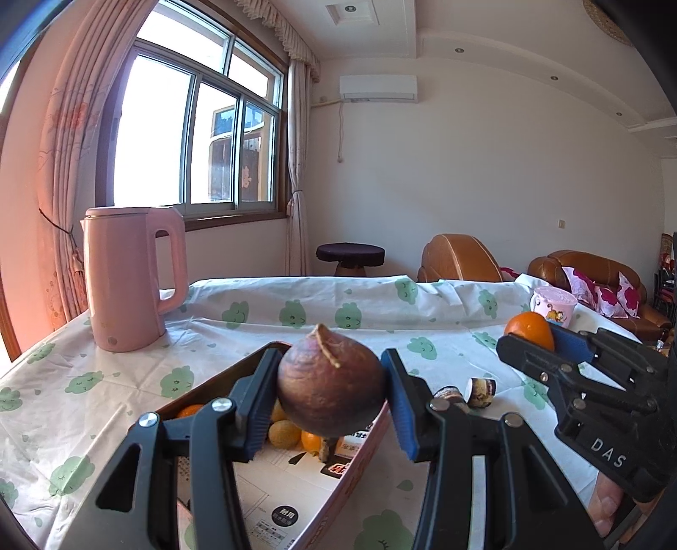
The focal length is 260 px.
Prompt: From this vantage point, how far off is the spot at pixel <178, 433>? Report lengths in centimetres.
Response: Its depth is about 6.4 centimetres.

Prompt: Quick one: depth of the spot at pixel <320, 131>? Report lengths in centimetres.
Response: Approximately 236.0 centimetres.

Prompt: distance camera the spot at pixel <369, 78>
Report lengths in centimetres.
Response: The depth is 195.5 centimetres.

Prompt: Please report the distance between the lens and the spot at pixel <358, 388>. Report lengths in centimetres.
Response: The depth is 8.9 centimetres.

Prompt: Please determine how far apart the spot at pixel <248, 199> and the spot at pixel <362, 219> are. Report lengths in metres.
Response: About 1.138 metres apart.

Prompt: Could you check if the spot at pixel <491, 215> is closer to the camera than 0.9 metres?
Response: Nope.

